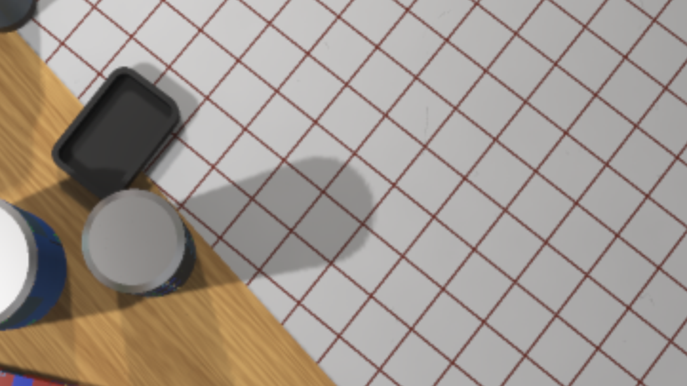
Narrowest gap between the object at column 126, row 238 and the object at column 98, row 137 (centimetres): 1.5
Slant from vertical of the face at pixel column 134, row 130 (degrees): 90
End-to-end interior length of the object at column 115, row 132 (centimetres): 6.8
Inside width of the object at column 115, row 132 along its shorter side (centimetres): 4.3
